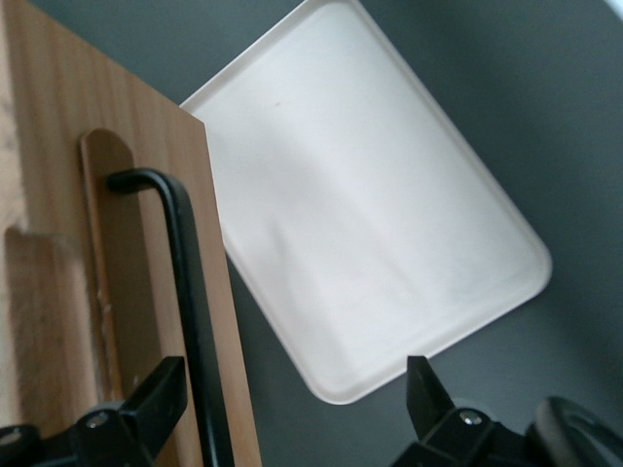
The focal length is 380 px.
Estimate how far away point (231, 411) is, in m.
0.219
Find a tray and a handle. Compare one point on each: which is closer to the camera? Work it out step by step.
Tray: at (377, 245), depth: about 39.4 cm
Handle: at (134, 180), depth: about 16.8 cm
Depths: 16.8 < 39.4
Answer: handle
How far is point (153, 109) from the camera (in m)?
0.222
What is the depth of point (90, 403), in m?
0.137
